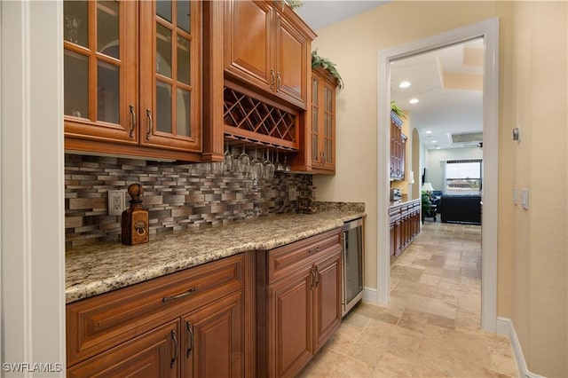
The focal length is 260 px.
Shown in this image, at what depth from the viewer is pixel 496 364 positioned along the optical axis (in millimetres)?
1763

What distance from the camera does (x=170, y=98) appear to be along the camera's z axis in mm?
1275

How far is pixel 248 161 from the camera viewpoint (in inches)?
76.5

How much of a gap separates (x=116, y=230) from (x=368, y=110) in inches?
94.4

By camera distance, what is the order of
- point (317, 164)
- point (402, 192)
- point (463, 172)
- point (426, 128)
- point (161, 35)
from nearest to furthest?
point (161, 35)
point (317, 164)
point (402, 192)
point (426, 128)
point (463, 172)

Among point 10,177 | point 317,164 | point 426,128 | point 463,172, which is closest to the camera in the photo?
point 10,177

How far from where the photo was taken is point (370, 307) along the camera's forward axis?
258 centimetres

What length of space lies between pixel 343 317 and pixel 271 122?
5.81 ft

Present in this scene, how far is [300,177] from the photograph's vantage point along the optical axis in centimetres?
295

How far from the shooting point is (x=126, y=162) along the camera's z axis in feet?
4.58

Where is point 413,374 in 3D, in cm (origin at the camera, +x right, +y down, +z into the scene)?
(82, 118, 166)

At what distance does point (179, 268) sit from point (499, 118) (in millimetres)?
2529

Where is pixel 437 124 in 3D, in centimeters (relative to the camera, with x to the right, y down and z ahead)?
(428, -179, 724)

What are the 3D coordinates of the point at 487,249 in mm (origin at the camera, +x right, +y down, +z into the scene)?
(1670, 498, 2139)

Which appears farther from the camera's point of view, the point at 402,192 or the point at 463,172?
the point at 463,172

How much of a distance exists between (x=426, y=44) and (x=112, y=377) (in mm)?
3088

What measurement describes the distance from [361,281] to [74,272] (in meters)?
2.38

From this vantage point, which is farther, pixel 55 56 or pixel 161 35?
pixel 161 35

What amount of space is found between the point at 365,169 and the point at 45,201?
8.29 ft

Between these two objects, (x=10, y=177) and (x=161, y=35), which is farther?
(x=161, y=35)

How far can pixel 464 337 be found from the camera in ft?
6.80

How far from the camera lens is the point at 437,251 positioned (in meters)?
4.67

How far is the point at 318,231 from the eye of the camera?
173cm
